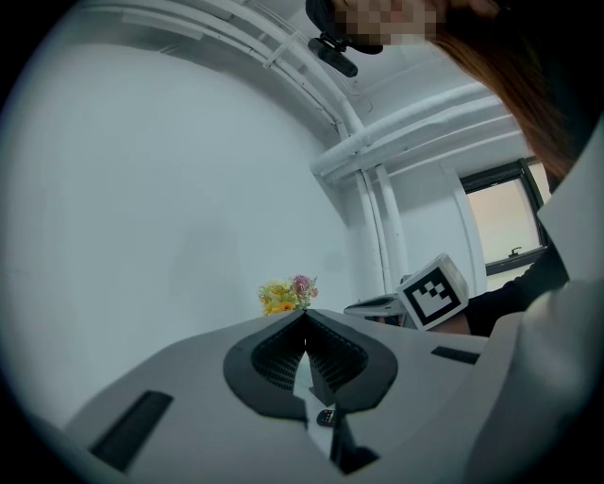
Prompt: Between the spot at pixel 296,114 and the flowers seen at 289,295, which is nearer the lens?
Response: the flowers seen at 289,295

